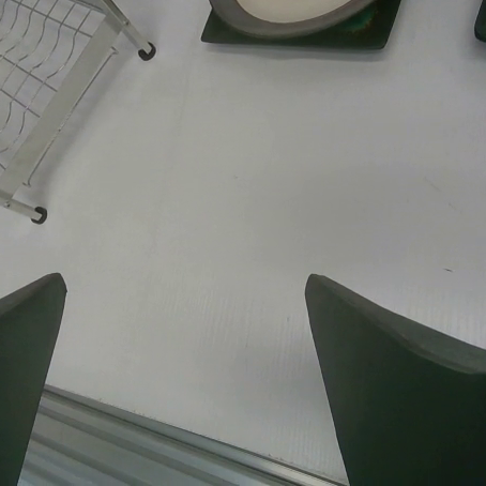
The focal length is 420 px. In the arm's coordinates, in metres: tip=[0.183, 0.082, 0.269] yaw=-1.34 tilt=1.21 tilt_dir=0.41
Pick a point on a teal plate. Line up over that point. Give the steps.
Teal plate: pixel (366, 31)
Going straight down, the gripper lands at: (306, 329)
Gap right in the picture ≈ 0.084 m
Gap up in the picture ≈ 0.275 m
Picture right, in the arm's axes = (cos(yaw), sin(yaw)) = (cos(-1.34), sin(-1.34)) = (0.229, -0.973)
Picture up, in the arm's axes = (-sin(yaw), cos(yaw)) = (0.973, 0.229)
Move = gap right × picture right + gap up × picture up = 0.084 × (0.229, -0.973) + 0.275 × (0.973, 0.229) = (0.287, -0.019) m
Goal = tip + move = (0.183, 0.082) + (0.287, -0.019) = (0.470, 0.063) m
Distance to move = √(0.287² + (-0.019)²) = 0.288 m
Lined up already (within 0.02 m)? 0.288 ≥ 0.02, so no
